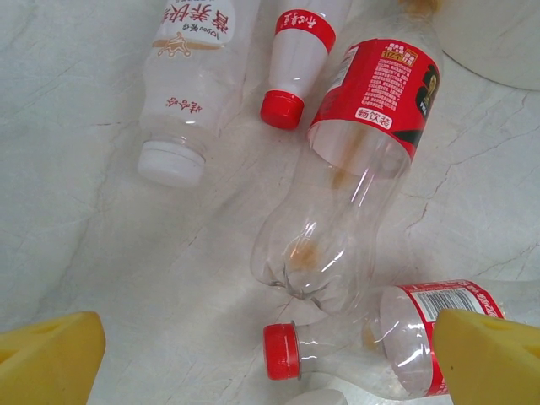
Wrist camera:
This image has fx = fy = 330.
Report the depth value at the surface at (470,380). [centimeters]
7.8 cm or so.

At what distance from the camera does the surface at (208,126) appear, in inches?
8.0 in from the camera.

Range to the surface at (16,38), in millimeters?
The camera is 267 mm from the surface at (16,38).

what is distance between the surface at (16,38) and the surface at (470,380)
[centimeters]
The distance is about 36.1 cm.

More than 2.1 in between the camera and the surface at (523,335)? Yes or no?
Yes.

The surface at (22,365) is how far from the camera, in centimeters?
6.4 cm, roughly.

